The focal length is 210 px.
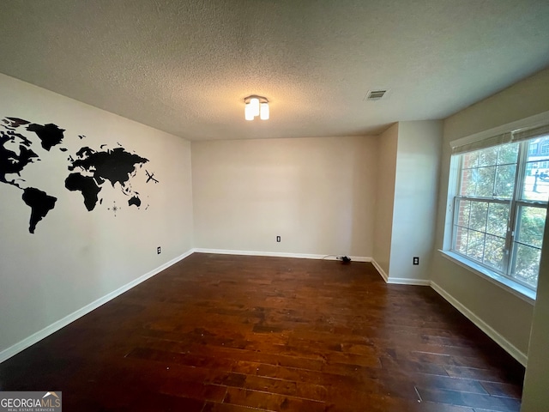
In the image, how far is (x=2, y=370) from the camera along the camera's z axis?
1647 mm

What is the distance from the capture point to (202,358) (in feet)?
5.87

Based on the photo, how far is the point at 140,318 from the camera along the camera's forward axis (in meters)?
2.32

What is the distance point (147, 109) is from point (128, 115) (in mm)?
454

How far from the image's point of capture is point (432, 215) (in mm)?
3016

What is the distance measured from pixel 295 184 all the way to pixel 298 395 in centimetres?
322

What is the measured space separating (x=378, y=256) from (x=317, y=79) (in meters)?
3.11

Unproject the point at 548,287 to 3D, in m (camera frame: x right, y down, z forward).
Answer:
(1.24, 0.37, 0.95)

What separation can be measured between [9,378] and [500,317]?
4112 mm

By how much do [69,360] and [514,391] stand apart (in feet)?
11.2

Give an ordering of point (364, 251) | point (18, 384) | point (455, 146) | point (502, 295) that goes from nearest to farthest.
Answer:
point (18, 384)
point (502, 295)
point (455, 146)
point (364, 251)

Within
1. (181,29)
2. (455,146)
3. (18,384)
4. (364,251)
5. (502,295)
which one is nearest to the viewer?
(181,29)

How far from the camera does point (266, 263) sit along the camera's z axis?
398 centimetres

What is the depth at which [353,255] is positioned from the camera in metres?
4.10

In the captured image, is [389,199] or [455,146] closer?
[455,146]

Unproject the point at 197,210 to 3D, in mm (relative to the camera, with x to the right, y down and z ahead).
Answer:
(-1649, 101, 4531)

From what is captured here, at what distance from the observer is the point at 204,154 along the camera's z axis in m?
4.36

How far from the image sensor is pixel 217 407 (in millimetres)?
1391

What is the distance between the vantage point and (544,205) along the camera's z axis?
5.49ft

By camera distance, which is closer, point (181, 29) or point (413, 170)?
point (181, 29)

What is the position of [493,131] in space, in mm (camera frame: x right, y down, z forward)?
(2152, -729, 2072)

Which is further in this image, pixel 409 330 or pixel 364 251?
pixel 364 251

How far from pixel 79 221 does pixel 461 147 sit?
14.7ft
